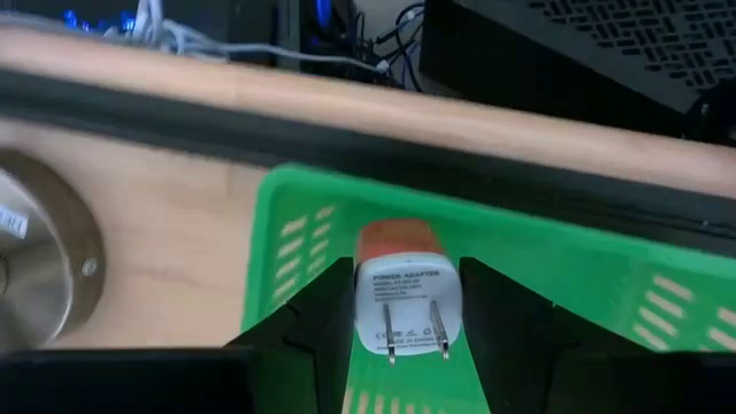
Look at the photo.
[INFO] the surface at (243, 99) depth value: 140 mm
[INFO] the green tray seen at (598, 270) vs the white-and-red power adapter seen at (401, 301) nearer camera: the white-and-red power adapter
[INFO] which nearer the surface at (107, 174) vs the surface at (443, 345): the surface at (443, 345)
